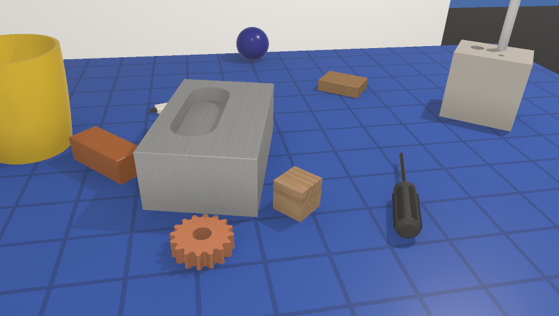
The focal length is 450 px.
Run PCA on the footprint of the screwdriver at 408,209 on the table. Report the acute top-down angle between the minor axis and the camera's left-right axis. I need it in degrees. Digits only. 10
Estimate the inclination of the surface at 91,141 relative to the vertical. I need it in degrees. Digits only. 90
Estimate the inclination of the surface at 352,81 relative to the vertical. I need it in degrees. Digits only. 90
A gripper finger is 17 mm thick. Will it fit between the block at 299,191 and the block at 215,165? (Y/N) N
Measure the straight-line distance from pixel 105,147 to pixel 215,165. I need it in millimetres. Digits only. 121
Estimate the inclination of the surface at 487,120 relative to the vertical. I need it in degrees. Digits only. 0
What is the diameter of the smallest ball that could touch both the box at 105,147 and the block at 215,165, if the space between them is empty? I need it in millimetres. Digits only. 14
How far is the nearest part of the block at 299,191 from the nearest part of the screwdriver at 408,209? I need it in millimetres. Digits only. 57
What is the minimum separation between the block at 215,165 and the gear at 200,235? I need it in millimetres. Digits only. 16
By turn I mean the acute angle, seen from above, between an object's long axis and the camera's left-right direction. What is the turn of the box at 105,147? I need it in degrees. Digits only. 36
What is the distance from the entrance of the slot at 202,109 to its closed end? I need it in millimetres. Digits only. 14
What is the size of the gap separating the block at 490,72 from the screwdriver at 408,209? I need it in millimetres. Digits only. 125
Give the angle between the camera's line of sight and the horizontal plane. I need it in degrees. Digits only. 31
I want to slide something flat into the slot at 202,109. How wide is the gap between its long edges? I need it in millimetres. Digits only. 38
